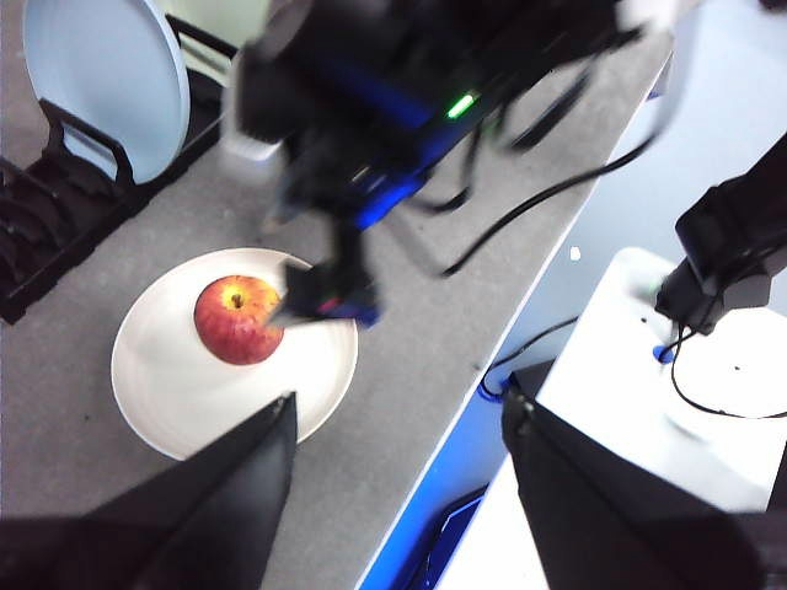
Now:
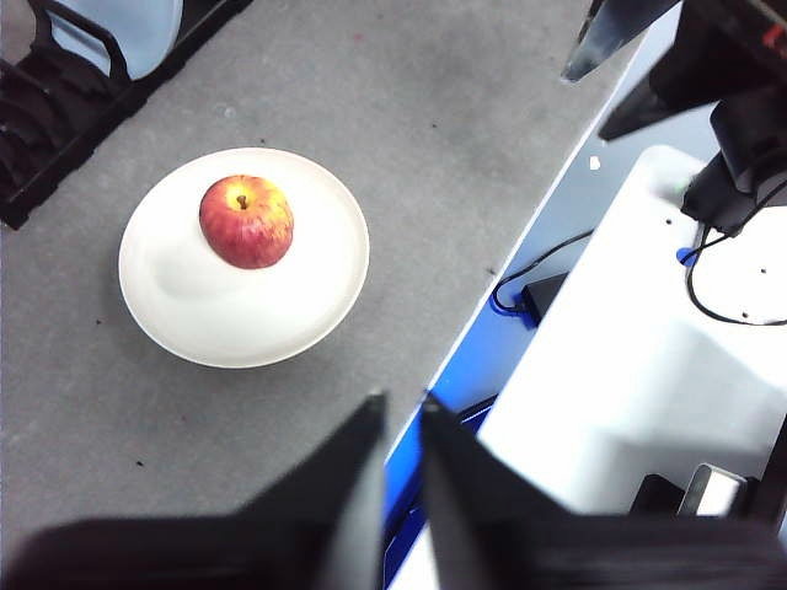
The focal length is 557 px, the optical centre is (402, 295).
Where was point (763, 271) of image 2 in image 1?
[737, 368]
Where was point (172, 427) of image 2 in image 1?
hidden
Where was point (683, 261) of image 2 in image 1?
[660, 357]
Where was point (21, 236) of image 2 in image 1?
[16, 331]
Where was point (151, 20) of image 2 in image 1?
[159, 132]
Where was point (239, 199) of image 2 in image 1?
[234, 299]
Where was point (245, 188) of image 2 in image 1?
[240, 288]
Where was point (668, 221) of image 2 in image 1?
[643, 320]
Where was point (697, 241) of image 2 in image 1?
[673, 338]
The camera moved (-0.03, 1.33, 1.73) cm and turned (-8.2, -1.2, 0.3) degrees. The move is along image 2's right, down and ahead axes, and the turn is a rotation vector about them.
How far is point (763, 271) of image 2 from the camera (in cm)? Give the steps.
In image 1: (737, 368)
Lens distortion: small
Corrected for the turn = (737, 368) rotated by (8.2, 1.2, -0.3) degrees = (750, 286)
Disparity in y = 286 - 271 = 15 px
Pixels from centre = 286 - 295 = -9 px
Depth = (focal length × move down - pixels from centre × move ahead) / disparity = (557 × 1.33 - (-9) × 1.73) / 15 = (740.81 - (-15.57)) / 15 = 756.38 / 15 = 50.4 cm
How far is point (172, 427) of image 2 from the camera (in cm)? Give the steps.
In image 1: hidden, so can't triangulate
Depth ≈ 43.2 cm
